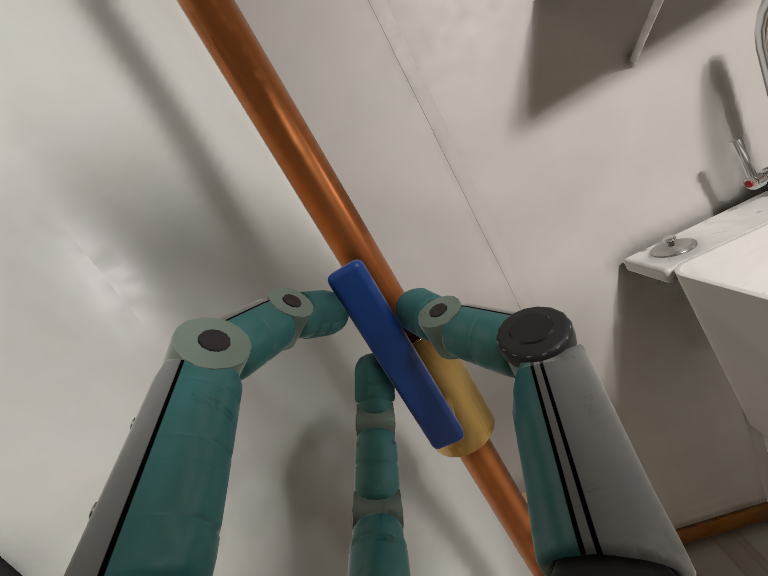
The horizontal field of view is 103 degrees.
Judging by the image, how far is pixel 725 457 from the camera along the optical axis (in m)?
0.780

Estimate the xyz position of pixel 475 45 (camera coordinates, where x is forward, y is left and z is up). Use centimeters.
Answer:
(57.2, -17.0, 45.1)

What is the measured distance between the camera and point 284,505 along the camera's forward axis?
0.760 ft

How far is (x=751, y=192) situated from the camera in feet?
2.004

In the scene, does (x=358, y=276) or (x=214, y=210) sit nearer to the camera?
(x=358, y=276)

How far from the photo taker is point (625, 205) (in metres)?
0.632

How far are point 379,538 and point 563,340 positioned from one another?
8.4 cm

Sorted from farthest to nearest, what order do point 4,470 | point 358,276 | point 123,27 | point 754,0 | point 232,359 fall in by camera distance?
point 754,0 → point 123,27 → point 4,470 → point 358,276 → point 232,359

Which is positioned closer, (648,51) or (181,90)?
(181,90)

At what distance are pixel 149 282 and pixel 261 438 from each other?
0.443 ft

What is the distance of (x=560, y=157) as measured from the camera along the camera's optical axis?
0.615 m

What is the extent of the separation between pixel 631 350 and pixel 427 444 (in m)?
0.630

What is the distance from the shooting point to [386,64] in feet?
1.936

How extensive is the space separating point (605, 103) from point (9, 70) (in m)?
0.790

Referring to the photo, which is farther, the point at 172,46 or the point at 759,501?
the point at 759,501

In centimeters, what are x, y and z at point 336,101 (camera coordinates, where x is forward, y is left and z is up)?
(61.3, 9.5, 37.1)

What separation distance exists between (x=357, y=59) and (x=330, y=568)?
0.747 metres

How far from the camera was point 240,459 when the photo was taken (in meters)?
0.220

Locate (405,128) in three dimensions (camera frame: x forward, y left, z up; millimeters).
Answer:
(619, -43, 320)

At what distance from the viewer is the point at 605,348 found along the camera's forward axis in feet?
2.362

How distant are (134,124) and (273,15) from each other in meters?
0.537

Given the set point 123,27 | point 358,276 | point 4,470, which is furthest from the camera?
point 123,27

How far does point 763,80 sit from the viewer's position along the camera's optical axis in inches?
20.13
